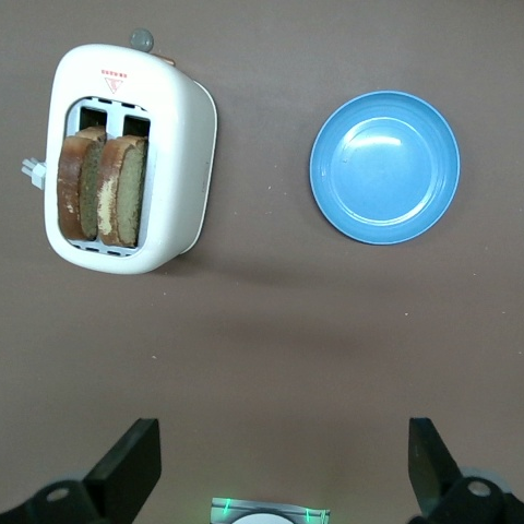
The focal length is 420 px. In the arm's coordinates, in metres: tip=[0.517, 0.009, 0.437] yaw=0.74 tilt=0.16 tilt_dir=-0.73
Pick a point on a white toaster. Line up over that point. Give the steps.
White toaster: pixel (178, 142)
Going straight down, the gripper lands at: (299, 232)
Error right in the image ≈ -0.113 m
Error up in the image ≈ 0.119 m
Image right, in the arm's axes = (cos(yaw), sin(yaw)) = (cos(0.74), sin(0.74)) = (0.738, 0.674)
Image up, in the arm's axes = (-sin(yaw), cos(yaw)) = (-0.674, 0.738)
Move = error right * image right + error up * image up = -0.113 * (0.738, 0.674) + 0.119 * (-0.674, 0.738) = (-0.164, 0.012) m
New position = tip + move = (0.517, 0.009) + (-0.164, 0.012) = (0.353, 0.021) m
Distance to move = sqrt((-0.164)^2 + 0.012^2) = 0.164 m
Lined up before the move (within 0.02 m)? 0.164 >= 0.02, so no
